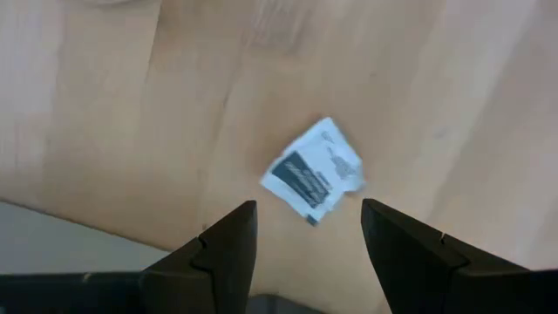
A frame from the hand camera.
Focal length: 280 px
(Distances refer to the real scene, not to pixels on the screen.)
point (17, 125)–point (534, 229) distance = 12.9 inches
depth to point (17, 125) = 6.5 inches
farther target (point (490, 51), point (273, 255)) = point (273, 255)
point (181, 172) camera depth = 7.0 inches
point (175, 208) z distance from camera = 7.3 inches
